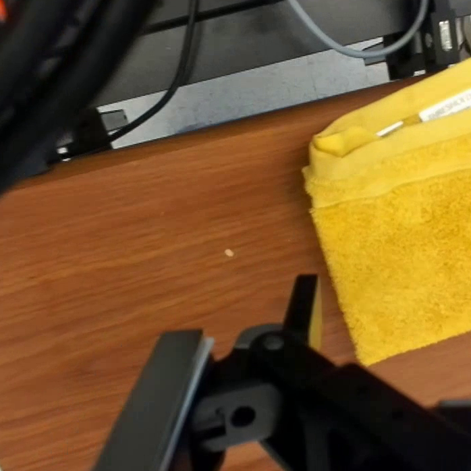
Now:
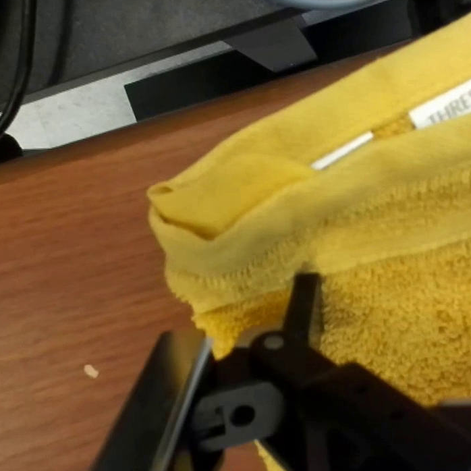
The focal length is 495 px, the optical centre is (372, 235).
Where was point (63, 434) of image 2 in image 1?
[209, 289]
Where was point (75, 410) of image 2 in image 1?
[218, 275]
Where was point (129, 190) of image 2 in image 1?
[262, 152]
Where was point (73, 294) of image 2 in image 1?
[224, 209]
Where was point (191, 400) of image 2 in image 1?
on the gripper
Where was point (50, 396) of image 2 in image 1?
[204, 267]
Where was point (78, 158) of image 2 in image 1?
[235, 134]
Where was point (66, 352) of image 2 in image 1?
[216, 242]
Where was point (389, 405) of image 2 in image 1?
on the gripper
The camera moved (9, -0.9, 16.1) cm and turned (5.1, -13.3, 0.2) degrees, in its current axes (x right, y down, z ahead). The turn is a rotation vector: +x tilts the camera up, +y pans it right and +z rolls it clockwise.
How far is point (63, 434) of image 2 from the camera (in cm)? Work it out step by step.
In image 1: (209, 289)
Lens distortion: small
With the camera's turn undone = (209, 289) rotated by (-5.1, 13.3, -0.2) degrees = (328, 331)
Shift in x = 328 - 63 = 265 px
Pixels from centre = 328 - 372 = -44 px
Depth = (focal length * move right - pixels from centre * move ahead) / shift = (495 * 9 - (-44) * 16.1) / 265 = (4455 - (-708.4)) / 265 = 5163.4 / 265 = 19.5 cm
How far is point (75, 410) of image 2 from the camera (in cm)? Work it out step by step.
In image 1: (218, 275)
Lens distortion: small
With the camera's turn undone = (218, 275) rotated by (-5.1, 13.3, -0.2) degrees = (337, 318)
Shift in x = 337 - 75 = 262 px
Pixels from centre = 337 - 372 = -35 px
Depth = (focal length * move right - pixels from centre * move ahead) / shift = (495 * 9 - (-35) * 16.1) / 262 = (4455 - (-563.5)) / 262 = 5018.5 / 262 = 19.2 cm
